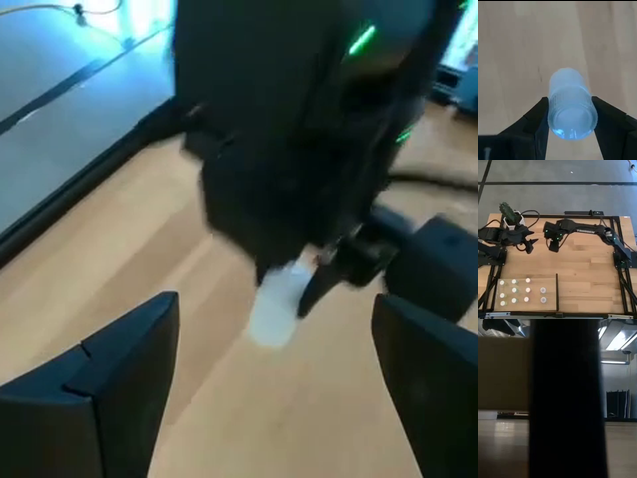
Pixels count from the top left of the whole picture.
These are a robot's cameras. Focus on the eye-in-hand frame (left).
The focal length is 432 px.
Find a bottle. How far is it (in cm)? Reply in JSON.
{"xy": [274, 316], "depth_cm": 29.9}
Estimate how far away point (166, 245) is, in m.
0.47
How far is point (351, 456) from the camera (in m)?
0.35
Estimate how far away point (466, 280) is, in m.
0.19
